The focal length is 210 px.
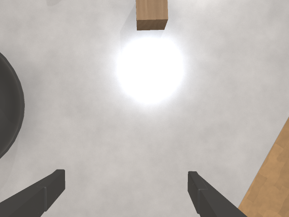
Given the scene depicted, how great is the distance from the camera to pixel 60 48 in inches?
11.48

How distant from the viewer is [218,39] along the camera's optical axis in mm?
297

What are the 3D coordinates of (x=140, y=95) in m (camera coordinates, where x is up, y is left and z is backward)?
(0.018, 0.005, -0.298)

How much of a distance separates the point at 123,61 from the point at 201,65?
111 millimetres

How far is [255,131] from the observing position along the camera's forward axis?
0.305 metres

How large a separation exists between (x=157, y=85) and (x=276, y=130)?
7.36 inches

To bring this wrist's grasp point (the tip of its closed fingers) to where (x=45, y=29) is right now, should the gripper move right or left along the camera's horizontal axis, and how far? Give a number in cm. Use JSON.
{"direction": "left", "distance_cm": 12.4}

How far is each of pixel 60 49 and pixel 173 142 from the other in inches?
8.17

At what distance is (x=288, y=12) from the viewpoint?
0.298 meters

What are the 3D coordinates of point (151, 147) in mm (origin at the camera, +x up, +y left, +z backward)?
(-57, -9, -301)

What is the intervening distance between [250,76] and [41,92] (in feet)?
0.982

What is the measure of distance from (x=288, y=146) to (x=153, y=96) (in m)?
1.274

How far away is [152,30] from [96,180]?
0.752ft

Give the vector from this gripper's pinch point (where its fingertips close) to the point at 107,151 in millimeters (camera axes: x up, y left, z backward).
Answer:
(-9, 40, -147)

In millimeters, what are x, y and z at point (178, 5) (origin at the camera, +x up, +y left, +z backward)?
(145, -48, -294)

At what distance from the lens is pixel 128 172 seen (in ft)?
0.991

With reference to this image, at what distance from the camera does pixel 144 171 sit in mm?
303

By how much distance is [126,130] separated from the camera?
0.982ft

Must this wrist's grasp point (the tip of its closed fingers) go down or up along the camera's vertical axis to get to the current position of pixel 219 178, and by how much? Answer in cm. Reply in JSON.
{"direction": "down", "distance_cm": 5.0}

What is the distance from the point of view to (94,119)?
0.297 meters

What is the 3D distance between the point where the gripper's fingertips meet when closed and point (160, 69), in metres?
0.183

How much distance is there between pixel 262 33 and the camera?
29.9 cm
